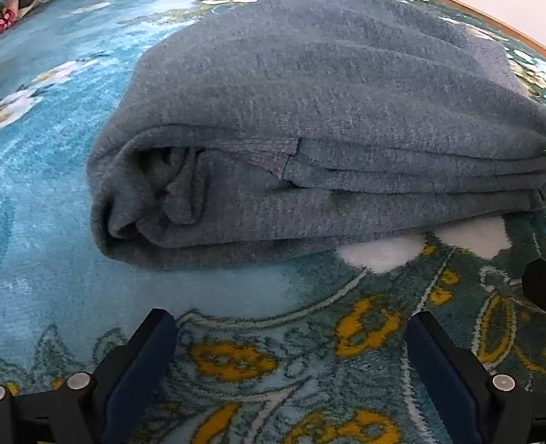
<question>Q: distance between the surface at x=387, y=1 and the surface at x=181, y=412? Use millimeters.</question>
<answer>Approx. 261mm</answer>
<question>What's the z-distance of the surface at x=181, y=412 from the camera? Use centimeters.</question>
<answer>Approx. 9.2cm</answer>
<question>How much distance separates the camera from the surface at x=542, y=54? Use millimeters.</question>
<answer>Approx. 545mm</answer>
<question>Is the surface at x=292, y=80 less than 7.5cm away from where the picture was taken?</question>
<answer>No</answer>
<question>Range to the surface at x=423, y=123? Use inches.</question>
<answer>Approx. 4.5in</answer>
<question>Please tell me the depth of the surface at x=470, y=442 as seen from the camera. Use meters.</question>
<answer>Approx. 0.053m</answer>
